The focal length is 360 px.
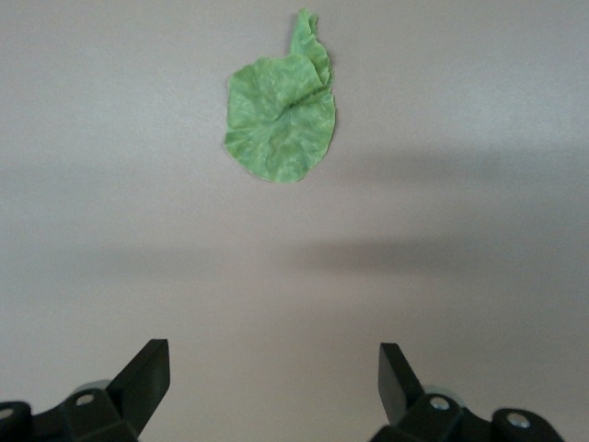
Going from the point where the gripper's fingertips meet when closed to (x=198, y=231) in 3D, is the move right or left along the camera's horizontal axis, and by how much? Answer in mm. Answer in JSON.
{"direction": "left", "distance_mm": 92}

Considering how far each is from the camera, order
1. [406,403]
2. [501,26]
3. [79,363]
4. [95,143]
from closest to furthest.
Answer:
[406,403] < [501,26] < [95,143] < [79,363]

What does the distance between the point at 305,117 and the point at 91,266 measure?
0.908ft

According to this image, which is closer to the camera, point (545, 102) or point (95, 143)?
point (545, 102)

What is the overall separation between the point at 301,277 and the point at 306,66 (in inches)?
8.02

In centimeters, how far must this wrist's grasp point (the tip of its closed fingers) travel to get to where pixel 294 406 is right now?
28.8

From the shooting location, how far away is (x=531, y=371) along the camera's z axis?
1.270 feet

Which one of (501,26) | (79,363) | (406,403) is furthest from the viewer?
(79,363)

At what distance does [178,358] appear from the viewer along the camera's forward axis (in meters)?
0.40

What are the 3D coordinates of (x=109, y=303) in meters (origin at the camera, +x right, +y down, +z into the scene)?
(-0.207, 0.087, 0.392)

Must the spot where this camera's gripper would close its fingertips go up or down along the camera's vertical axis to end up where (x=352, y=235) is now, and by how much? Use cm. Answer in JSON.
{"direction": "up", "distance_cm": 5.2}

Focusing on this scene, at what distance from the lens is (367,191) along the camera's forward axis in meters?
0.35

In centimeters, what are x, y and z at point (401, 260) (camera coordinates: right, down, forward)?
(10.7, 3.6, 36.6)

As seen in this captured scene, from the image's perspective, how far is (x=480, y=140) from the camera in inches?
13.22

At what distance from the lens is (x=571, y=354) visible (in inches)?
14.98

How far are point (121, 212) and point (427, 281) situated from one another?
0.33m

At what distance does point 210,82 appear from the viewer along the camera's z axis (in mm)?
335

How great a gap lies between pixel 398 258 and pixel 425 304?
59mm

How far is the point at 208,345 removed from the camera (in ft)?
1.31

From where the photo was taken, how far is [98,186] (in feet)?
1.19

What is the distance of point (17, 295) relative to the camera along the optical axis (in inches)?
15.56

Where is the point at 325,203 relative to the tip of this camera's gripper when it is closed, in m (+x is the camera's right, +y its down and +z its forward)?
(0.038, -0.083, 0.192)

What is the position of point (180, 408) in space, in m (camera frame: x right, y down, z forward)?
(-0.138, 0.217, 0.419)

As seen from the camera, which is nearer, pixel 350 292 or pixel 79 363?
pixel 350 292

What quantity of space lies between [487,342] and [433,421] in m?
0.34

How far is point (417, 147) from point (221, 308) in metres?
0.26
